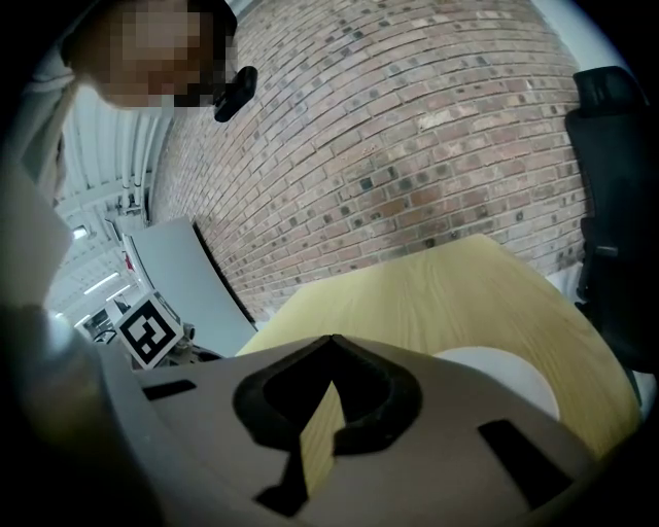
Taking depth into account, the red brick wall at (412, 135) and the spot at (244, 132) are 31.1 in apart.
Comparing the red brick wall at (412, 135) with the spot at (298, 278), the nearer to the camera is the red brick wall at (412, 135).
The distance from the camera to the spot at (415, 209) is 20.2 in.
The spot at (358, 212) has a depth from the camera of 23.7 in.
